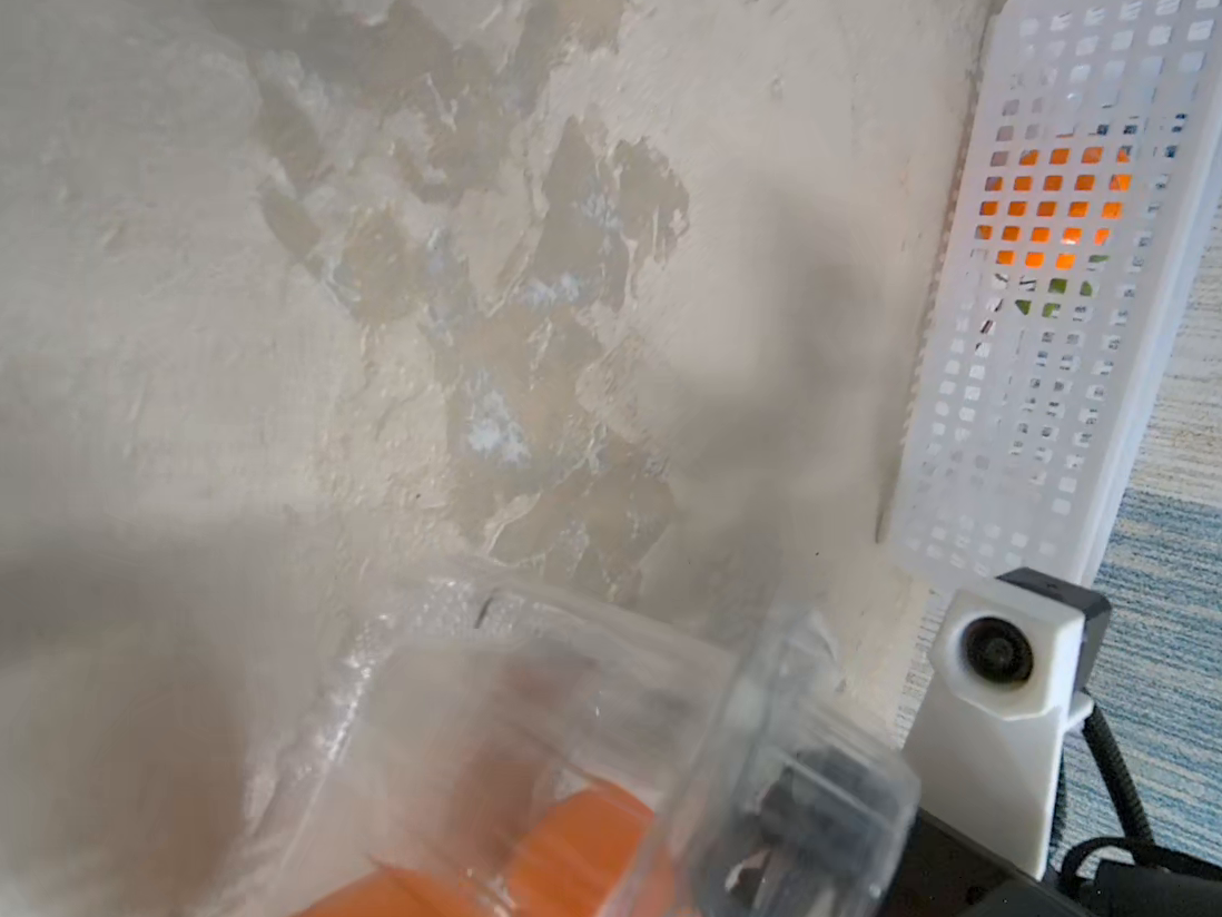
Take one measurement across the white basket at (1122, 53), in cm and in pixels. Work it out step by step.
Real size ≈ 11.3 cm
Edges: (957, 200), (1194, 271)
Apparent size = sqrt((1194 - 957)^2 + (271 - 200)^2) = 247 px
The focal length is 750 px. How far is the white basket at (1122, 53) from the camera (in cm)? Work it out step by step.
Depth = focal length * real size / apparent size = 750 * 11.3 / 247 = 34.3 cm
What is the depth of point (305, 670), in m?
0.148
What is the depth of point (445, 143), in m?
0.142
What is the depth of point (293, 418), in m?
0.132
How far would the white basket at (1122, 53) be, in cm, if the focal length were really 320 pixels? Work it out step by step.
Depth = focal length * real size / apparent size = 320 * 11.3 / 247 = 14.6 cm
